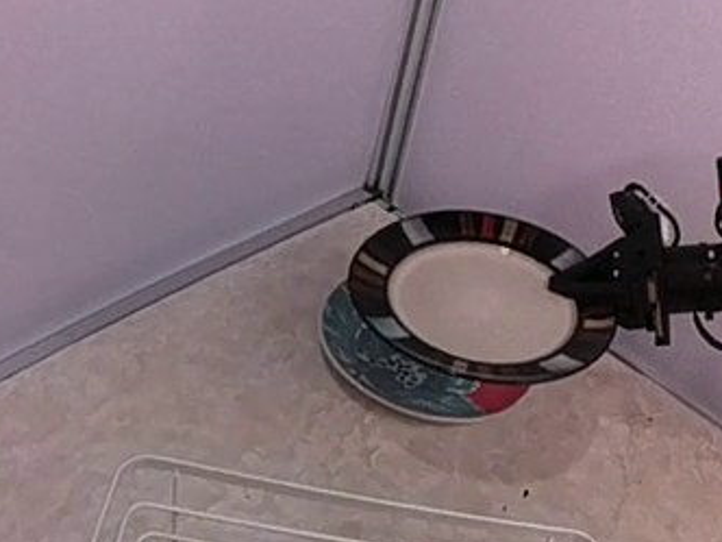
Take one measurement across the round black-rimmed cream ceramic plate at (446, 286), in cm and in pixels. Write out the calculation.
Actual size ≈ 22.1 cm
Edge pixels: (353, 263), (615, 329)
Size in the image = √((615 − 353)² + (329 − 263)²) = 270 px
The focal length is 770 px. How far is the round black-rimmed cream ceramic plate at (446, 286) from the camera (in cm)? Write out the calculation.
Distance from the camera = focal length × actual size ÷ size in the image = 770 × 22.1 ÷ 270 = 63.0 cm
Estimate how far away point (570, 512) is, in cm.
62.9
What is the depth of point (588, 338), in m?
0.588
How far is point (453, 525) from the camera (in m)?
0.600
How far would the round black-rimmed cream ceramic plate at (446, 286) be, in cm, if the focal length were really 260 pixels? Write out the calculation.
Distance from the camera = focal length × actual size ÷ size in the image = 260 × 22.1 ÷ 270 = 21.3 cm
